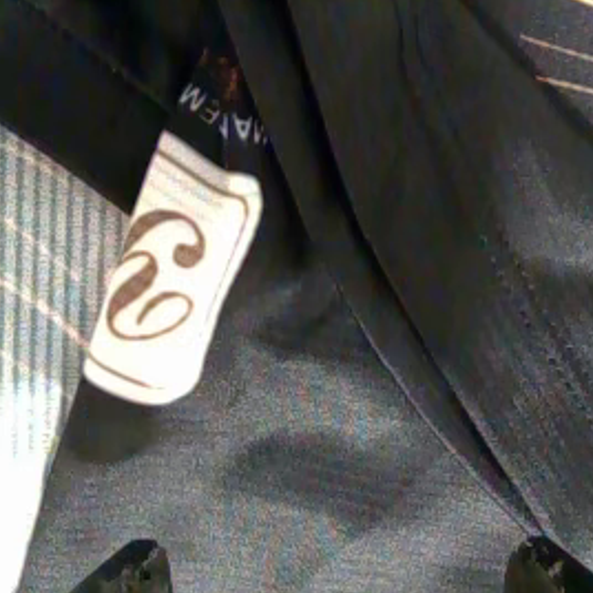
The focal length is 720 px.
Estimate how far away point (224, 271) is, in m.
0.109
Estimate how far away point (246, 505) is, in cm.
12.2
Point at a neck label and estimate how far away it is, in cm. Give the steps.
Position in the image: (171, 275)
Edges: (126, 400), (214, 166)
Span in the image = sqrt((214 - 126)**2 + (400 - 166)**2) = 250 px
Actual span ~ 3.8 cm
Distance = focal length * actual span / span in the image = 720 * 3.8 / 250 = 10.9 cm
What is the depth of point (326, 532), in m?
0.128
